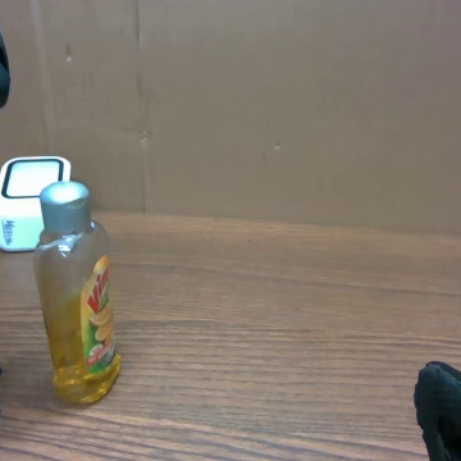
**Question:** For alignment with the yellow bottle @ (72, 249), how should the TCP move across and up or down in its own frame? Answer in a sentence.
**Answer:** Move 9.6 cm left and 5.3 cm down.

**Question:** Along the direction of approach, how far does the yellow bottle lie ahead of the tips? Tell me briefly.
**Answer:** Roughly 16.8 cm.

